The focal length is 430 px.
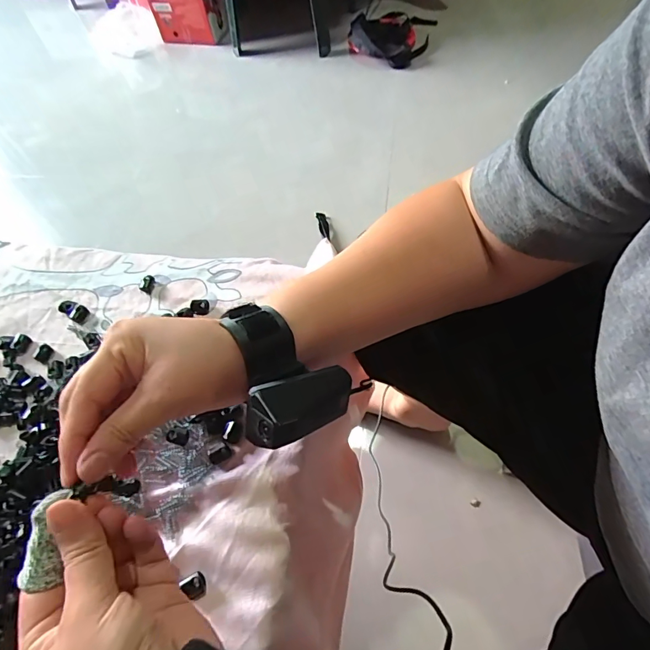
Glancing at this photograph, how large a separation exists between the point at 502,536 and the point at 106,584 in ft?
2.165

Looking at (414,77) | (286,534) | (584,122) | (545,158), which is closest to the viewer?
(584,122)

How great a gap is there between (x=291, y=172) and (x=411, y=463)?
100.7 cm

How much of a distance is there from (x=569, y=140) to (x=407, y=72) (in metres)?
1.374

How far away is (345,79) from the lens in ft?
4.387

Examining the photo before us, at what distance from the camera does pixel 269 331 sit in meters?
0.257

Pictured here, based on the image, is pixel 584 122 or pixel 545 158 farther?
pixel 545 158

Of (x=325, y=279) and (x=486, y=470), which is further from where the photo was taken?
(x=486, y=470)

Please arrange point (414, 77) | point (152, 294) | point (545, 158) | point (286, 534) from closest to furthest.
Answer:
point (545, 158), point (286, 534), point (152, 294), point (414, 77)

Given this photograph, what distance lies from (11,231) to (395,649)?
1748 mm

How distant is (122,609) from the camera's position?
0.194 meters

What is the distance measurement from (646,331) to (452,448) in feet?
1.999

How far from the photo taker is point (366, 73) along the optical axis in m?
1.344

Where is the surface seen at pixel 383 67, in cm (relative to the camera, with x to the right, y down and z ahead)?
(18.4, -81.0, 134.8)

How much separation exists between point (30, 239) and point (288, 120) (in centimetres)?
100.2

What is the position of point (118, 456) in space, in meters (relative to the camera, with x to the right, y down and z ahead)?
(-0.112, 0.072, 0.234)

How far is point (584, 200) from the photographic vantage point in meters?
0.247

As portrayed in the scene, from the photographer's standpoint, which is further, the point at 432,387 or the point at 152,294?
the point at 432,387

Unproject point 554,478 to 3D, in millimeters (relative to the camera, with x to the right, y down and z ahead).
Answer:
(223, 148, 416)

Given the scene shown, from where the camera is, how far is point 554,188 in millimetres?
254

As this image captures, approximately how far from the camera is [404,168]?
4.829 ft

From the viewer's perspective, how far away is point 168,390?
235mm

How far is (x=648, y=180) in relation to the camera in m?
0.217
